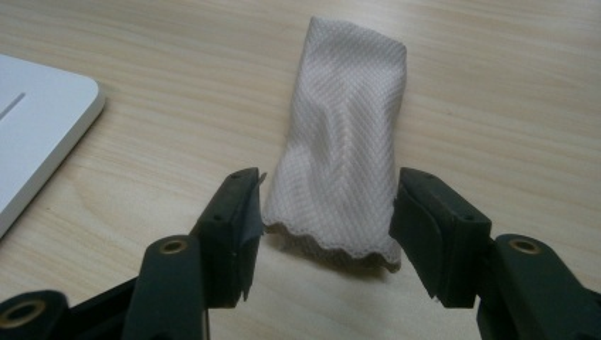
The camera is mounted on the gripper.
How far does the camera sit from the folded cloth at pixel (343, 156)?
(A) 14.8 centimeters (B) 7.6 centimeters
(A) 14.8 centimeters

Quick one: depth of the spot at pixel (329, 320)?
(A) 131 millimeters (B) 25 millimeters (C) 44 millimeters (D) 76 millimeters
(A) 131 millimeters

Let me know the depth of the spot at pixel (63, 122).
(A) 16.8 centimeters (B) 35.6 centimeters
(A) 16.8 centimeters

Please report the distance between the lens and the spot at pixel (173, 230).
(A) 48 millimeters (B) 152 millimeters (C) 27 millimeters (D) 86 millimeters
(B) 152 millimeters

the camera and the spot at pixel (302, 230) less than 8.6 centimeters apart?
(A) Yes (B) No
(B) No

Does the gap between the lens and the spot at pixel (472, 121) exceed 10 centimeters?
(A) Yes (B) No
(A) Yes

